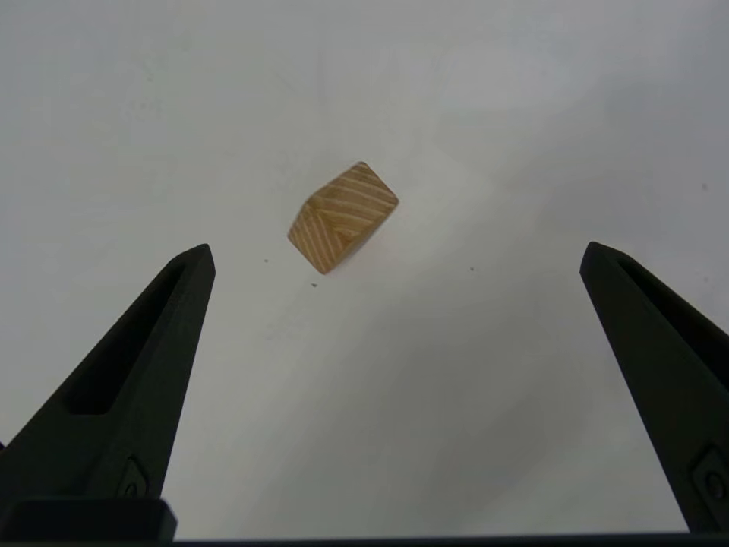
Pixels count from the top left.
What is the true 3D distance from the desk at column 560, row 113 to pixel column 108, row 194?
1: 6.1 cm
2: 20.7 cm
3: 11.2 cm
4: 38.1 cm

2: 20.7 cm

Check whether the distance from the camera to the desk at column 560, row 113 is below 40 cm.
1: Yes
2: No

1: Yes

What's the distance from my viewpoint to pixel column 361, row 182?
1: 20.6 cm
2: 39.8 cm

1: 20.6 cm

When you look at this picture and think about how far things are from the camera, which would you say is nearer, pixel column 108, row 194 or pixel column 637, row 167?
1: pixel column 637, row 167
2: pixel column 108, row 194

1: pixel column 637, row 167

